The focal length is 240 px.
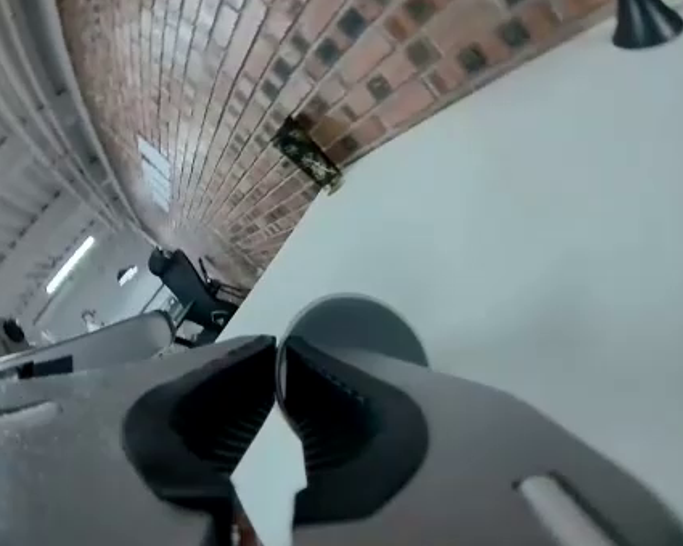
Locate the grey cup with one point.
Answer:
(363, 326)

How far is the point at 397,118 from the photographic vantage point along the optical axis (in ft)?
1.446

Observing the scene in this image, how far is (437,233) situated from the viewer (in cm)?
24.2

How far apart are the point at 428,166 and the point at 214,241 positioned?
2.023 metres

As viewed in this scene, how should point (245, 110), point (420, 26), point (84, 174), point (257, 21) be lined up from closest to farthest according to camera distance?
point (420, 26) < point (257, 21) < point (245, 110) < point (84, 174)

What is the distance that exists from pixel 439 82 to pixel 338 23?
214 millimetres

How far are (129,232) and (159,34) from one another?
427.0 cm

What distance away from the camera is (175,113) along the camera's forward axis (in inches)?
26.24

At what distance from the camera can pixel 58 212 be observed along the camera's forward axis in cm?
187.4

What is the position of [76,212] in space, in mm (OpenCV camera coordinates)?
(-3820, -672, 2149)

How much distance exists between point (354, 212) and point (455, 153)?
0.604 ft

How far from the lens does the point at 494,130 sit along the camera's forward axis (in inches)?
10.19

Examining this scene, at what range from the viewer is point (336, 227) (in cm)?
42.3

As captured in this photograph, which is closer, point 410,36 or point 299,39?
point 410,36

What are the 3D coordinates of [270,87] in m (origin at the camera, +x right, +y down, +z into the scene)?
(-0.156, -0.453, 0.465)

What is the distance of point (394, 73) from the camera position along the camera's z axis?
0.359 metres

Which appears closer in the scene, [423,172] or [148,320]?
[148,320]

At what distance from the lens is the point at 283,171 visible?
73.6cm
